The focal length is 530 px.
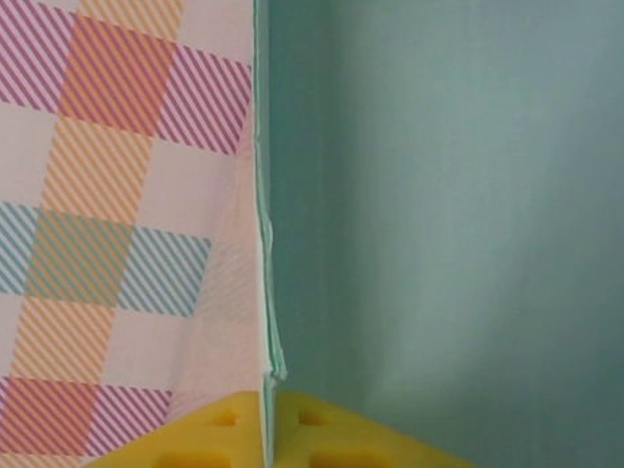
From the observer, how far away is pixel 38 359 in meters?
0.502

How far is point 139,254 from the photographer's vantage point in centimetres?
50.9

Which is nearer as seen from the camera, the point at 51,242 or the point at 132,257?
the point at 51,242

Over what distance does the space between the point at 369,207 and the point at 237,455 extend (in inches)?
2.87

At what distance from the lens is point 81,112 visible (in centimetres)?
45.2

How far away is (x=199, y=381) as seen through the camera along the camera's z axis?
0.480 m

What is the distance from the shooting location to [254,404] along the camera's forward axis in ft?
0.274

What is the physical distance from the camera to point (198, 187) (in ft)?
1.676

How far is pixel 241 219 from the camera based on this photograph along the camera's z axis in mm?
454

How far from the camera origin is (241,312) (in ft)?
1.358

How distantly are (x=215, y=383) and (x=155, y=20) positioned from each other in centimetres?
32.0

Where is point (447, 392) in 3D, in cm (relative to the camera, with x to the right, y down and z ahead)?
(2.8, 3.3, 11.2)

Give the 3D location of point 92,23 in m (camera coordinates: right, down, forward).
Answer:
(-0.189, -0.182, 0.435)

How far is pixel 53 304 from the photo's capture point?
49.2 cm

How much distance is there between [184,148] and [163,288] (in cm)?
14.4

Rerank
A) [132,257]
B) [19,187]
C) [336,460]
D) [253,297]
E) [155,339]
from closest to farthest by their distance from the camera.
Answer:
[336,460]
[253,297]
[19,187]
[132,257]
[155,339]

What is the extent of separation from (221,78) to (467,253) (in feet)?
1.369

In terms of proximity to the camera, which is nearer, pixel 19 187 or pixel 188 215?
pixel 19 187

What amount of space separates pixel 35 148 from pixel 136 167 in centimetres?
8.9

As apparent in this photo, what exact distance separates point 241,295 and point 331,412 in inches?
13.57

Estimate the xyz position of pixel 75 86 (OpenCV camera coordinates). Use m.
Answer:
(-0.207, -0.130, 0.444)

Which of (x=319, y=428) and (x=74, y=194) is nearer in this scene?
(x=319, y=428)

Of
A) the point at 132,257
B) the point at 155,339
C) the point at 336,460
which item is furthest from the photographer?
the point at 155,339
